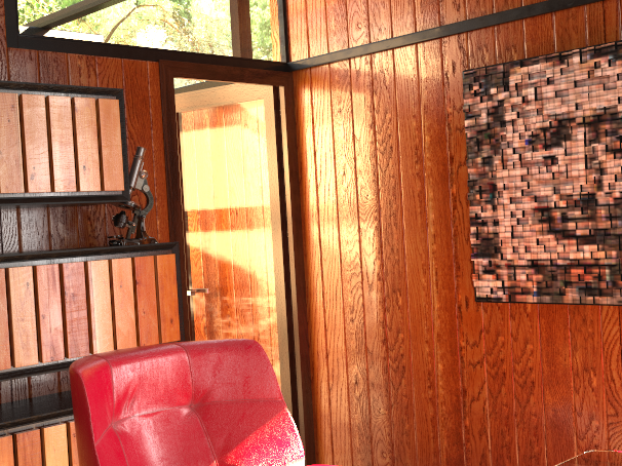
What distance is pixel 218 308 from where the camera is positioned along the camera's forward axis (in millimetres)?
4392

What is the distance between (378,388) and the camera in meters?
3.88

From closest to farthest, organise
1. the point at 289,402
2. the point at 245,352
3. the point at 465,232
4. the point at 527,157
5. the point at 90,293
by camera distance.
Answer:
the point at 245,352 → the point at 90,293 → the point at 527,157 → the point at 465,232 → the point at 289,402

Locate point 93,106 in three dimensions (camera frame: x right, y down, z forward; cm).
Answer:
(-72, -42, 301)

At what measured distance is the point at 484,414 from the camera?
352 cm

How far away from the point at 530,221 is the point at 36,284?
5.60 ft

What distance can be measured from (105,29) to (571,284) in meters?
1.96

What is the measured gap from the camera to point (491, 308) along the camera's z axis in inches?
137

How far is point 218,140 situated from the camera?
14.3ft

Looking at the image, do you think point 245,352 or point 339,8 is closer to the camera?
point 245,352

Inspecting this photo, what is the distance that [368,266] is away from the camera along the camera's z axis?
153 inches

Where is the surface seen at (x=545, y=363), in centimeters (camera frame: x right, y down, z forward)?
(85, 47, 333)

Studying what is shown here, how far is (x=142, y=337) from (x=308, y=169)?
4.28ft

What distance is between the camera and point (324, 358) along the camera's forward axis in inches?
161

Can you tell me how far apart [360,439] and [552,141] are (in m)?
1.57

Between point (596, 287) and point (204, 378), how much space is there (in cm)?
147

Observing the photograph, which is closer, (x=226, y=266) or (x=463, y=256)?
(x=463, y=256)

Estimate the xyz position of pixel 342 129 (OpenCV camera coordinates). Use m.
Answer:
(0.13, -0.45, 3.95)

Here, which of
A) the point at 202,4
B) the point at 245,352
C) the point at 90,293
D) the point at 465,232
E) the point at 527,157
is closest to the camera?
the point at 245,352

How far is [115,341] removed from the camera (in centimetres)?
305

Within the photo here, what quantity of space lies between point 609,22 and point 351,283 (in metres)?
1.50

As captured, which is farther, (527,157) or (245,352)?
(527,157)

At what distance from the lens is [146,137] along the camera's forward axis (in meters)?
3.55
